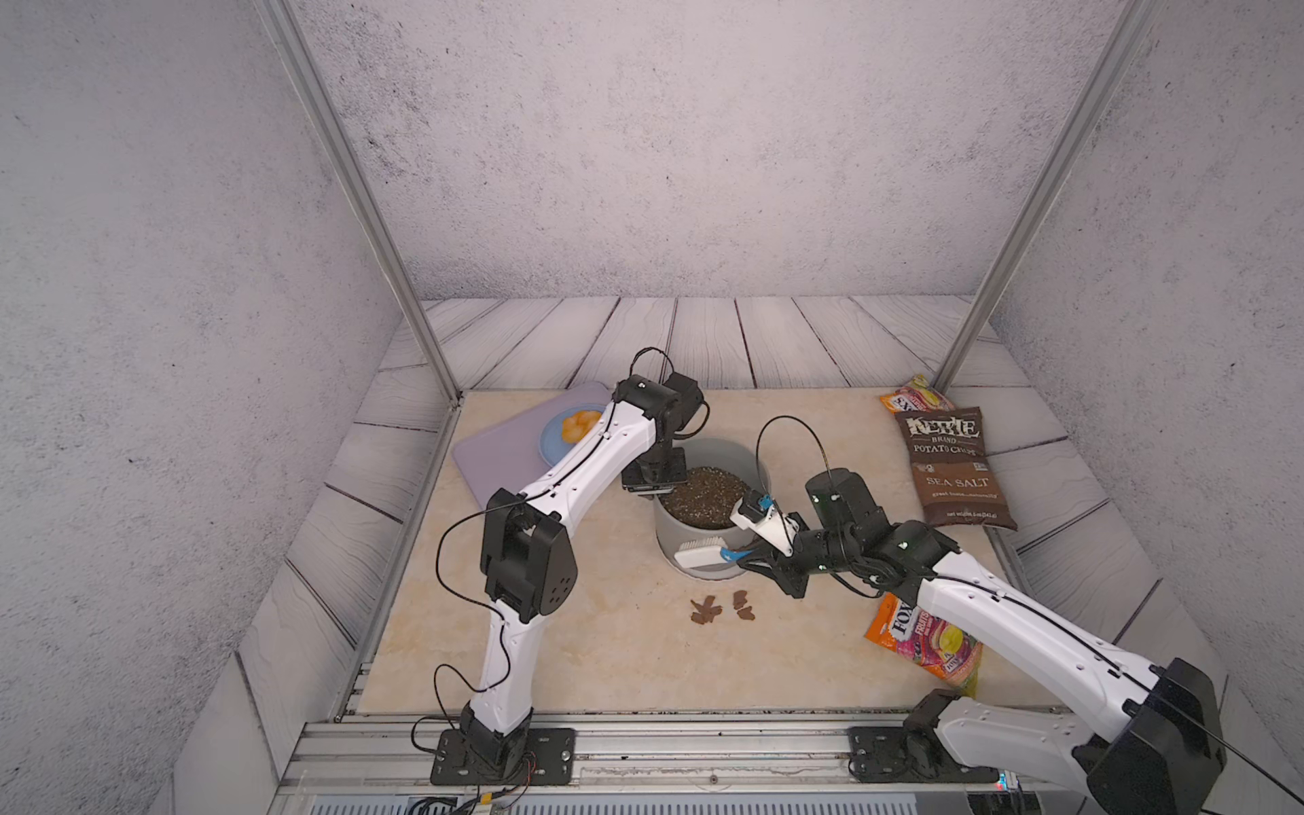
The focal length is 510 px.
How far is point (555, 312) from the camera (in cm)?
110.7
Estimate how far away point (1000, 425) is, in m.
1.089
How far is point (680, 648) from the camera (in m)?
0.852
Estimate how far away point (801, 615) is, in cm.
88.4
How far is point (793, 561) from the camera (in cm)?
66.8
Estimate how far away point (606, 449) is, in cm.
58.7
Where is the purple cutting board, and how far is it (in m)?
(496, 458), 1.124 m
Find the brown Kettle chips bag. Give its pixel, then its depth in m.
(954, 482), 1.034 m
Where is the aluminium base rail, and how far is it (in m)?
(876, 752), 0.742 m
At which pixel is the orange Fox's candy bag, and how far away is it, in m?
(919, 396), 1.177 m
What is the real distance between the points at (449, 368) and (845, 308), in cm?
91.4
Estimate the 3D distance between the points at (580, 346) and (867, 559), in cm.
80.7
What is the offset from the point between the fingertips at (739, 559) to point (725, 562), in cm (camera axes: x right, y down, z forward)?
-1.8, 0.8, 1.7
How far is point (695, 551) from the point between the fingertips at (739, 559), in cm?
8.5
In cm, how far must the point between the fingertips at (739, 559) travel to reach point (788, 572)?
10.6
